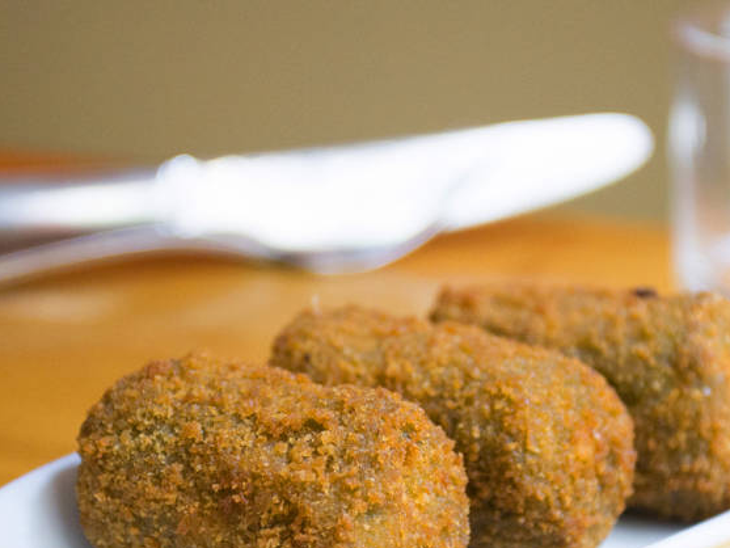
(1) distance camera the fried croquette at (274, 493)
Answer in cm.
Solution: 31.9 centimeters from the camera.
